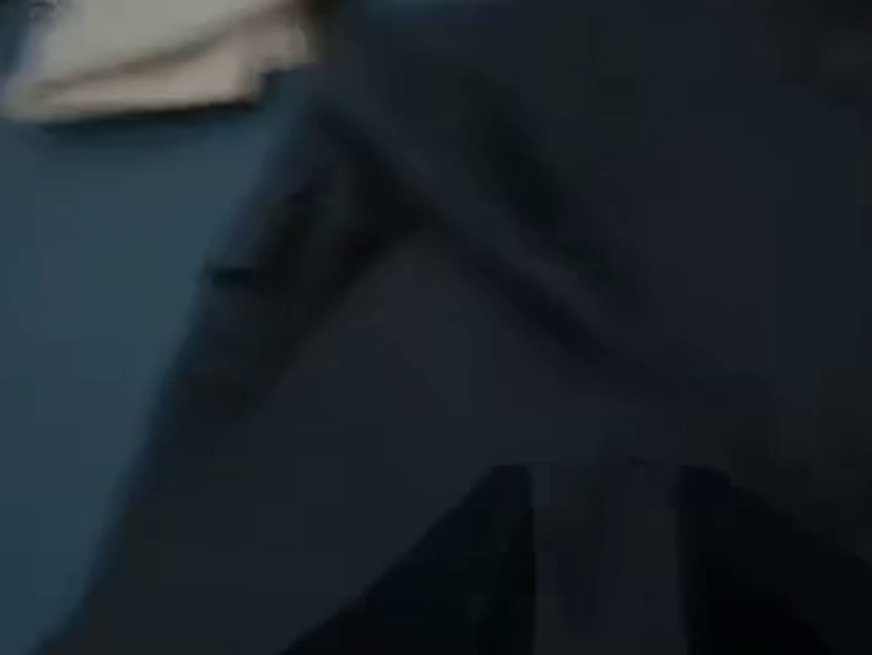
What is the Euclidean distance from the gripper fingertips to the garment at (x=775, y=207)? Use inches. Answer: around 8.1 in
